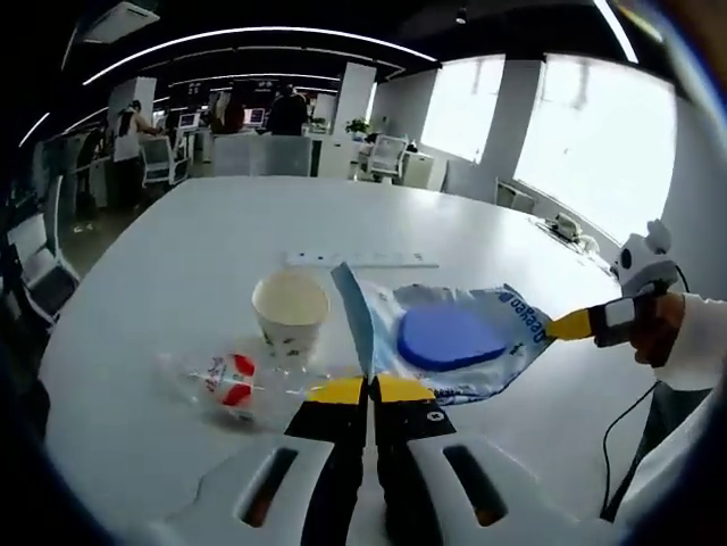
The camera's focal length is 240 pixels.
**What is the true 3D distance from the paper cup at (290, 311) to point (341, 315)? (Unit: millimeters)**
111 millimeters

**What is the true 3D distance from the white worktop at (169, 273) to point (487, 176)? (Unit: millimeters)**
1673 millimeters

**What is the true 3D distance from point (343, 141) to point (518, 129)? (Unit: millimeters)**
2183 millimeters

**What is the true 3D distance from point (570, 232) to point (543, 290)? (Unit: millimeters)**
1022 millimeters

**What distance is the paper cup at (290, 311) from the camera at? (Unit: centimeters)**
20.6 centimeters

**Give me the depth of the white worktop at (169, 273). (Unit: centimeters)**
28.9 centimeters

